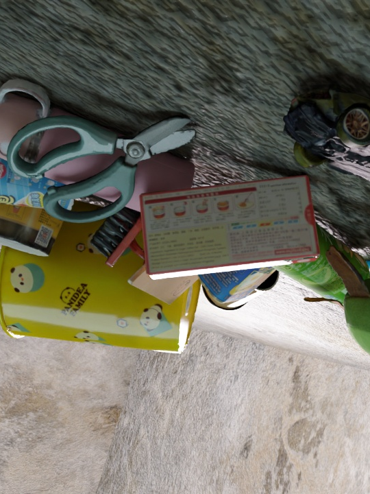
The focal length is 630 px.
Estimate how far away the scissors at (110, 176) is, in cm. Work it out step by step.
Edge pixels: (11, 138), (190, 141)
Physical span parallel to the image plane ≈ 16.0 cm
Span in the image = √((190 − 11)² + (141 − 138)²) = 179 px
Distance = focal length × physical span / span in the image = 630 × 16.0 / 179 = 56.3 cm
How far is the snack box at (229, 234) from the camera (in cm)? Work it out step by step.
Edge pixels: (143, 238), (314, 217)
Physical span parallel to the image plane ≈ 15.7 cm
Span in the image = √((314 − 143)² + (238 − 217)²) = 172 px
Distance = focal length × physical span / span in the image = 630 × 15.7 / 172 = 57.5 cm
